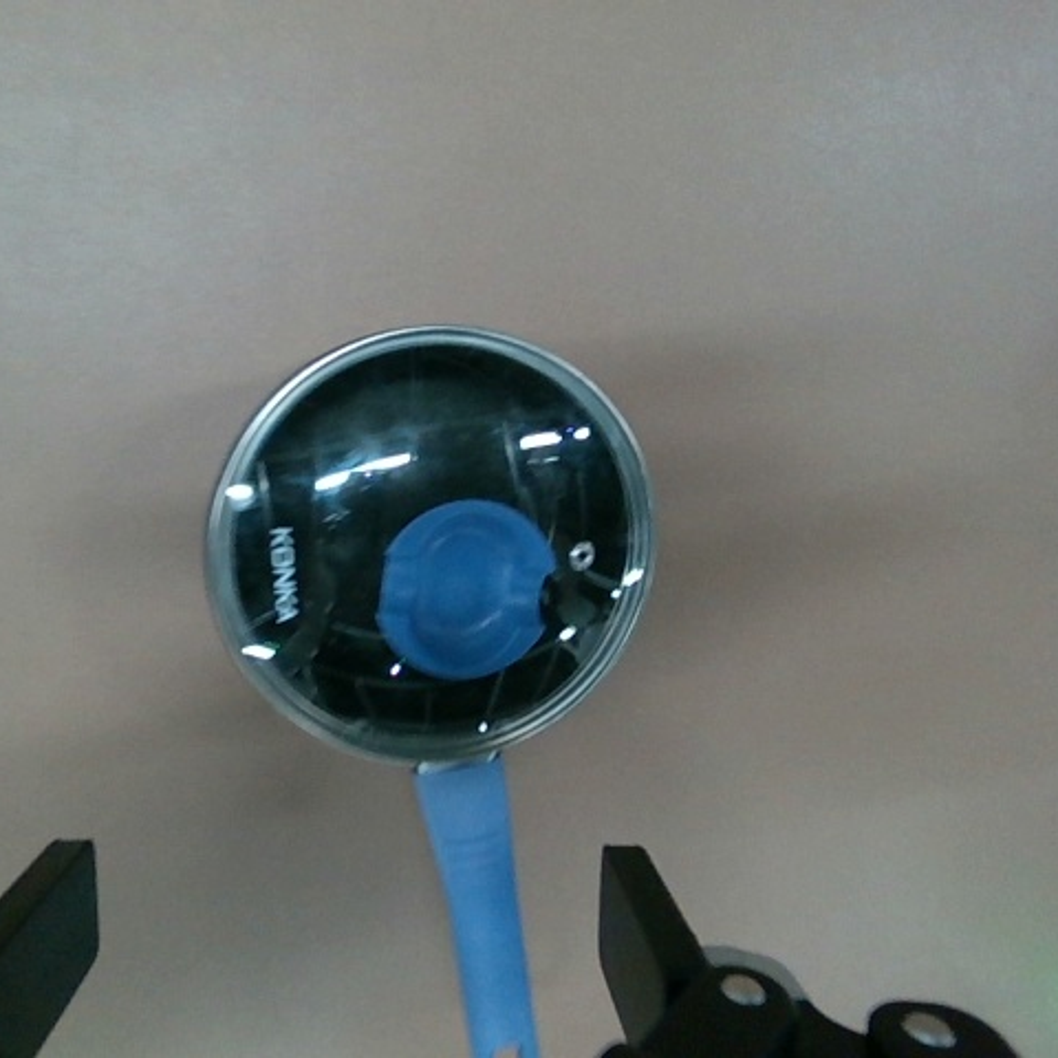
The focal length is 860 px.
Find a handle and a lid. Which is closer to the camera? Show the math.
Handle: at (481, 902), depth ≈ 36.9 cm
Lid: at (433, 538), depth ≈ 28.2 cm
Comparison: 28.2 < 36.9
Closer: lid
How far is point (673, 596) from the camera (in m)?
0.440
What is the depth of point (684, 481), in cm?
42.5
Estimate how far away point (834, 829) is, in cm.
49.2
